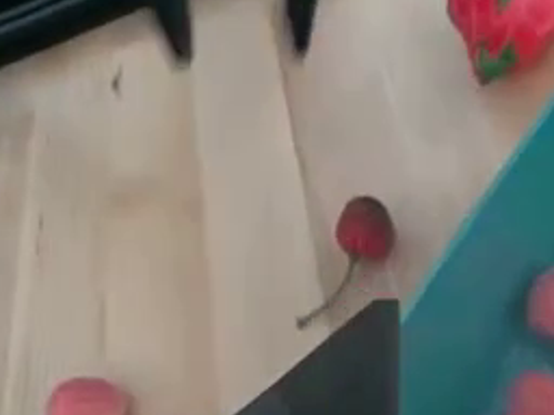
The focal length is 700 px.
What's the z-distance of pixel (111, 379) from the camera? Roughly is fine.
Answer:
292 mm
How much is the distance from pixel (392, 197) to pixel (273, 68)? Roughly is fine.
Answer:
109 mm
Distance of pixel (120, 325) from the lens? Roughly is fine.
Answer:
306 mm
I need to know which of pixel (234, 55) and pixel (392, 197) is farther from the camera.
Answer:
pixel (234, 55)
